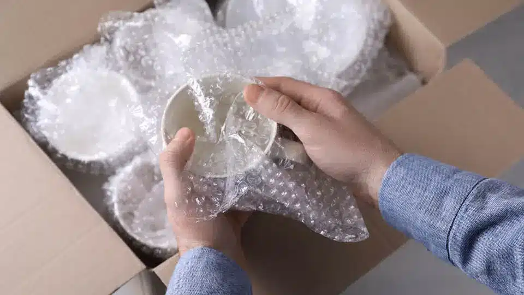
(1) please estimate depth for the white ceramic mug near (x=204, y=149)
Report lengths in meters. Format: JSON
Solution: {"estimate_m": 0.517}
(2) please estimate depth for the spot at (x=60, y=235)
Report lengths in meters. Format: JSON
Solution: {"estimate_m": 0.520}
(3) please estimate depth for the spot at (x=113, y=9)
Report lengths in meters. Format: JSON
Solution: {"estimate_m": 0.610}
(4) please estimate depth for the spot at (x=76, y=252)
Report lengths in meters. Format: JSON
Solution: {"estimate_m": 0.516}
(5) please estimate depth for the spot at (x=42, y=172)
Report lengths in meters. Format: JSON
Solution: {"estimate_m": 0.537}
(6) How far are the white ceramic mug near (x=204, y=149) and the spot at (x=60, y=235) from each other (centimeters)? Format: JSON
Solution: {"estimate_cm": 12.6}
